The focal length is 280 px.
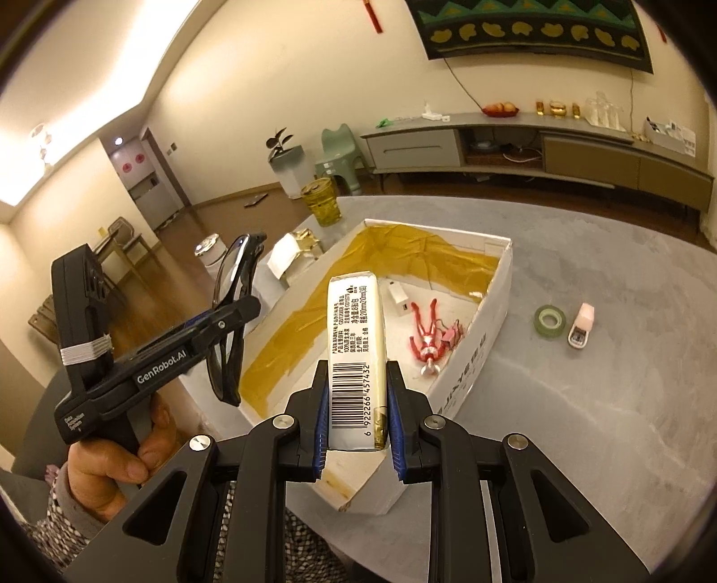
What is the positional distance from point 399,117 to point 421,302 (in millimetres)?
1811

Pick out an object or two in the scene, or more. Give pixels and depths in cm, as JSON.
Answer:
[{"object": "small white charger", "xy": [398, 294], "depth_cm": 40.2}, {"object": "cream tissue pack", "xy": [356, 340], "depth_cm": 10.8}, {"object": "green tape roll", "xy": [550, 319], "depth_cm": 30.4}]

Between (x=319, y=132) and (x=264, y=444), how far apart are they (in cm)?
253.7

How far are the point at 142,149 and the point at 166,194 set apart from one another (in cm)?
128.7

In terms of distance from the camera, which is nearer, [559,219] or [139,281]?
[559,219]

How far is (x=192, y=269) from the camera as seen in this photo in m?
2.288

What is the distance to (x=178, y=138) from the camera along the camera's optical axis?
10.652 feet

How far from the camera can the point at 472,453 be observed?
0.063 meters

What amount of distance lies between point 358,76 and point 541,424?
218.6 cm

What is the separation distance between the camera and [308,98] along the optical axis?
1.871m

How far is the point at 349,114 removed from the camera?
183.1cm

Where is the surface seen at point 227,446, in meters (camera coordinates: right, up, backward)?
(-0.039, -0.046, -0.069)

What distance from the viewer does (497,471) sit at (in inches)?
2.43

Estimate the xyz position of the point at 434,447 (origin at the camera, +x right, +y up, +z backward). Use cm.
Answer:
(2.4, -4.5, -7.1)

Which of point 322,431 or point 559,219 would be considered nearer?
point 322,431

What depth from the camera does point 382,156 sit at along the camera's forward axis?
1656mm

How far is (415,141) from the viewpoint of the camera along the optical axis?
1445 millimetres

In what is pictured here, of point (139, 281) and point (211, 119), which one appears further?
point (139, 281)
